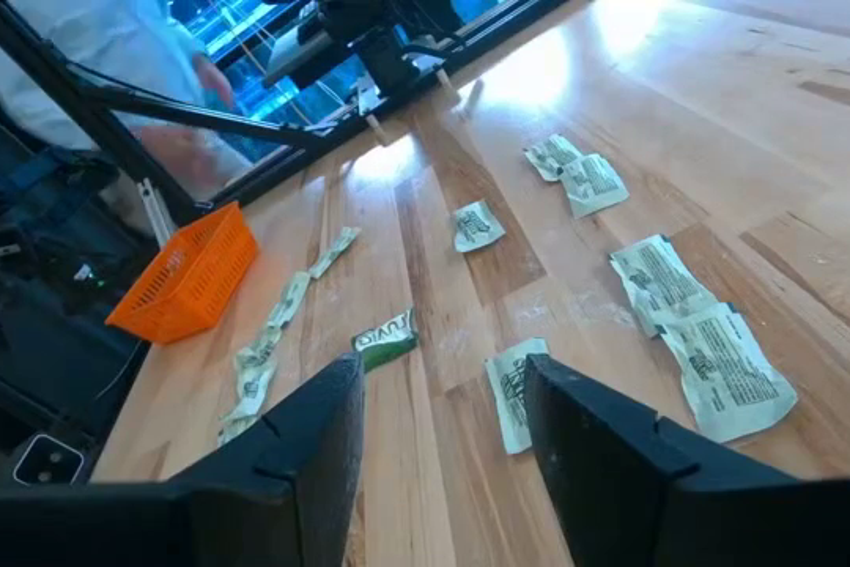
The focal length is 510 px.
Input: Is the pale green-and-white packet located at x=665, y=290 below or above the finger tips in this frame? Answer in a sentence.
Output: The pale green-and-white packet located at x=665, y=290 appears above the finger tips in the frame.
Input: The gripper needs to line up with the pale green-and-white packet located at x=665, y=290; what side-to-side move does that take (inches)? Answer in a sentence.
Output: The horizontal offset in the image from the tool tip to the pale green-and-white packet located at x=665, y=290 is 4.6 inches right.
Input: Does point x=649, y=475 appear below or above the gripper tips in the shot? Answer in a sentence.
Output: Point x=649, y=475 appears below the gripper tips in the shot.
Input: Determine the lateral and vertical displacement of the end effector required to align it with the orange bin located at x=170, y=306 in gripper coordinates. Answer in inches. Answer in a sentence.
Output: To center the orange bin located at x=170, y=306 on the tool axis, the gripper moves 8.9 inches left and 5.1 inches down.
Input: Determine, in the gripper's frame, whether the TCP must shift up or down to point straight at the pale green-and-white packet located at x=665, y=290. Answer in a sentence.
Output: In the gripper frame, the vertical direction toward the pale green-and-white packet located at x=665, y=290 is down.
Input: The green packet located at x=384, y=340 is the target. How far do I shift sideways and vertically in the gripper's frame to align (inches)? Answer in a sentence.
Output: To center the green packet located at x=384, y=340 on the tool axis, the gripper moves 0.8 inches left and 3.7 inches down.
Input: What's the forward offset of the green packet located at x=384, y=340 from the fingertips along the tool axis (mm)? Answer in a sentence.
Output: The axial distance from the jaws to the green packet located at x=384, y=340 is 202 millimetres.
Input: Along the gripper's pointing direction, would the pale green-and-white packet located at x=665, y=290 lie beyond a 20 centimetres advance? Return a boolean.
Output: false
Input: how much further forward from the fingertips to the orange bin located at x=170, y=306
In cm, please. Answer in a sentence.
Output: Along the gripper's pointing direction, the orange bin located at x=170, y=306 lies ahead of the fingertips by 34.2 centimetres.
